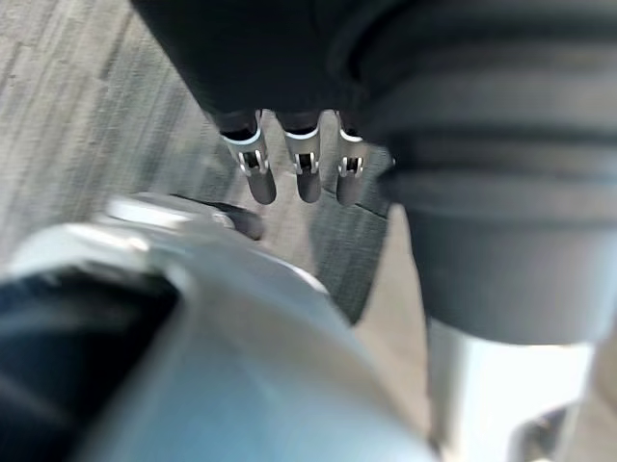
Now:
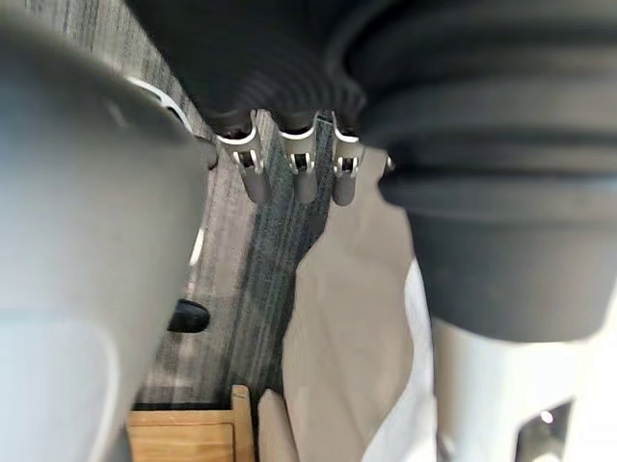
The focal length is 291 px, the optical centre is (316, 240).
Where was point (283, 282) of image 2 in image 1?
hidden
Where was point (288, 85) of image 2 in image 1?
on the gripper
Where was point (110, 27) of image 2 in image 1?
[179, 107]
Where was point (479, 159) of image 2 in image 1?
on the gripper
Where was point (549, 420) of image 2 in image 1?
on the gripper
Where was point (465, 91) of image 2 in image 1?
on the gripper
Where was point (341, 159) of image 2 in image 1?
on the gripper
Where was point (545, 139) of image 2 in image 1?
on the gripper
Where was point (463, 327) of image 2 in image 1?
on the gripper
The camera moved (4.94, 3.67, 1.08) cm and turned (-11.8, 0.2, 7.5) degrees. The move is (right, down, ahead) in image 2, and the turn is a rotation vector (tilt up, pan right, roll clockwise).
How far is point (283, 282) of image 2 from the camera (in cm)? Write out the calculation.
In image 1: hidden, so can't triangulate
Estimated depth ≈ 75.1 cm
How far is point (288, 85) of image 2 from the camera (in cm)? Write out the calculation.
In image 1: it moves with the camera, so can't triangulate
Estimated depth ≈ 7.1 cm
